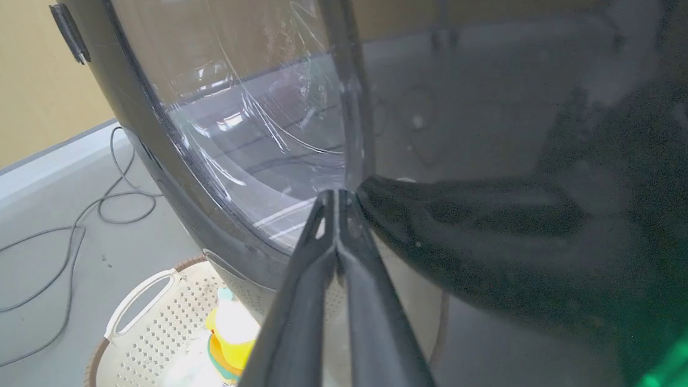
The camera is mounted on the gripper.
is the spot at (75, 149) nearer to camera compared to the spot at (45, 223)
(Y/N) -> N
Distance, the spot at (45, 223) to the spot at (2, 238) (mm)? Roughly is fine. Reply in plain English. -> About 100 mm.
depth check: the spot at (34, 300) vs the spot at (10, 78), which is farther
Reply in plain English. -> I think the spot at (10, 78).
